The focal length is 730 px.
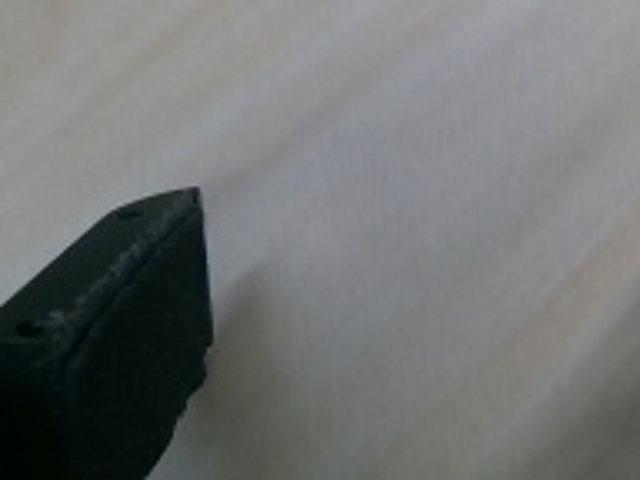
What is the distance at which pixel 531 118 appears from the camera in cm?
11.6

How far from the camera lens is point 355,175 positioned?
0.385 feet

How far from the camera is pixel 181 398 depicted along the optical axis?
8.7 cm

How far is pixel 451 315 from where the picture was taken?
0.357 ft

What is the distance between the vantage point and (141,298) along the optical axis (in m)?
0.079

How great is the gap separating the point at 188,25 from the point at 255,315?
0.054 metres

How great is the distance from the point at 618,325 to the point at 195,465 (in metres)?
0.064

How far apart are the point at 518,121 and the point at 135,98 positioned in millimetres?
65

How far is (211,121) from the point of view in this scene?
4.87 inches

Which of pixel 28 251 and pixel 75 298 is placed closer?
pixel 75 298

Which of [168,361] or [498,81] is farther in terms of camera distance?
[498,81]

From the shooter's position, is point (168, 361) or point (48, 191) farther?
point (48, 191)

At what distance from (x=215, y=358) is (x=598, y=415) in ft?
0.186

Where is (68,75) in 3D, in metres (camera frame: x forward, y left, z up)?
(0.130, 0.043, 0.029)

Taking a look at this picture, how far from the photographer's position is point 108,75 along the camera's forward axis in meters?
0.129

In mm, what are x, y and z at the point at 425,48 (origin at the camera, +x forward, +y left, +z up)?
(123, -18, 33)

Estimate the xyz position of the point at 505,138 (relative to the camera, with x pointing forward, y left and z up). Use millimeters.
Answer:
(116, -31, 17)

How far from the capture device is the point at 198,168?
0.122m

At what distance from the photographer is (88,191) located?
0.123 metres

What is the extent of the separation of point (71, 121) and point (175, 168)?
0.80 inches
